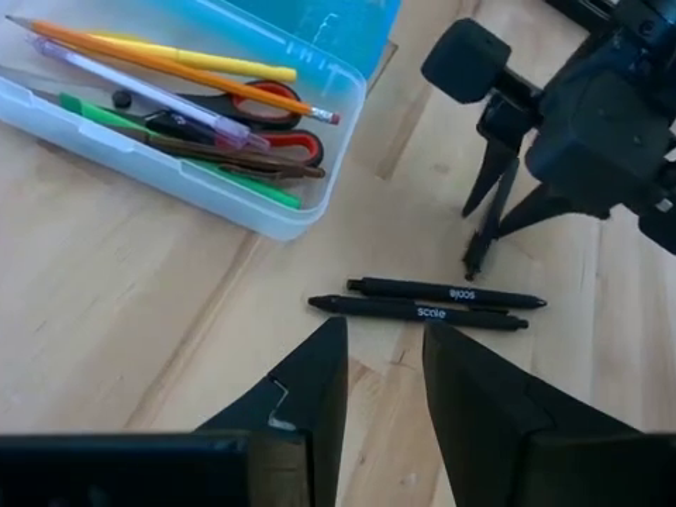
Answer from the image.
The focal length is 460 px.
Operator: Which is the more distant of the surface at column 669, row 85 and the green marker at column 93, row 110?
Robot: The green marker at column 93, row 110
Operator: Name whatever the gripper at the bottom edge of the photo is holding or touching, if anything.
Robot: nothing
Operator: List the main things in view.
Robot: plastic box, pens, pencil, scissors, robot grippers, wooden table
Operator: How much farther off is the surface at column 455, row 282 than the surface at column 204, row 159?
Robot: 0.048 m
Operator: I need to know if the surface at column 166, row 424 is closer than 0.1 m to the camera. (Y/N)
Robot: N
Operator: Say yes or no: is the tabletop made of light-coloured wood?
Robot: yes
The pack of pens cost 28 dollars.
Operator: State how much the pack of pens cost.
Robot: 28 dollars
